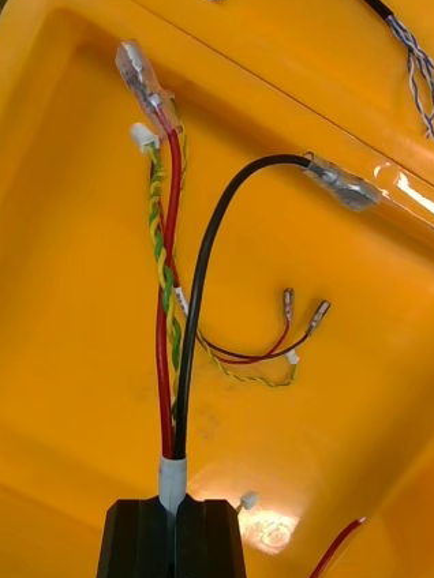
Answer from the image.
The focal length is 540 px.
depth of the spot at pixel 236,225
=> Approximately 11.8 inches
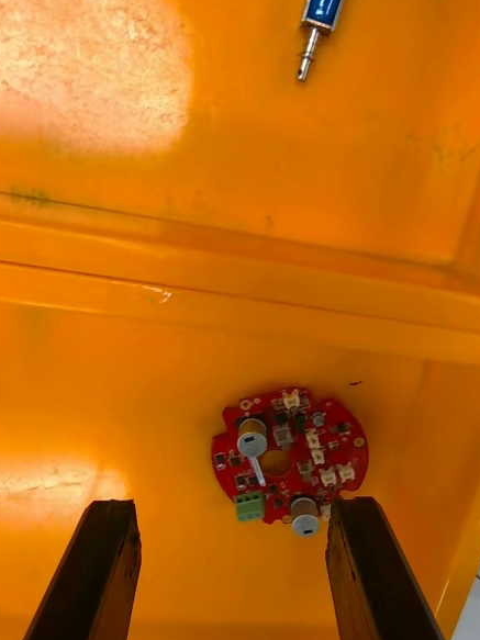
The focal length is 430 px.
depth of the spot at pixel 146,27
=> Approximately 7.6 inches
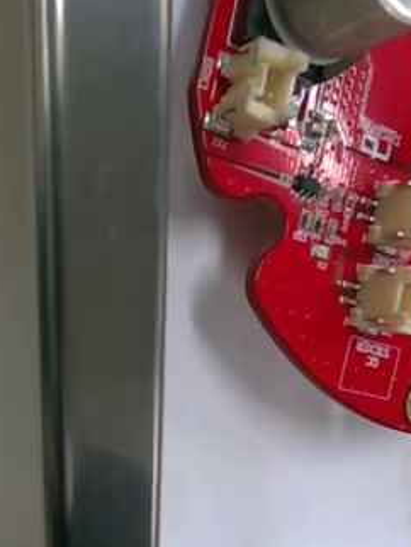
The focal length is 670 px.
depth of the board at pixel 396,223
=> Approximately 5.1 inches
